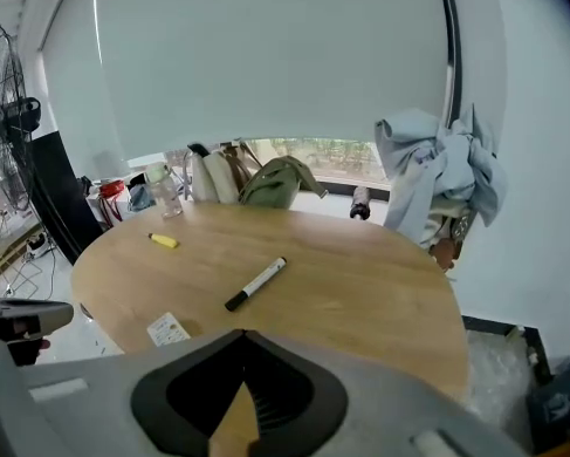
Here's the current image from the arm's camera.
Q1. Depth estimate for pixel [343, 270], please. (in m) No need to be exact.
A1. 0.33 m

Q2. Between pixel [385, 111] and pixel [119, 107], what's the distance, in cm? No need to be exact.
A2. 137 cm

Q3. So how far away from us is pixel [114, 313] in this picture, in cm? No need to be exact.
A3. 21 cm

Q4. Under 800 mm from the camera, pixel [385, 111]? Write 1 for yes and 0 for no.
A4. 1

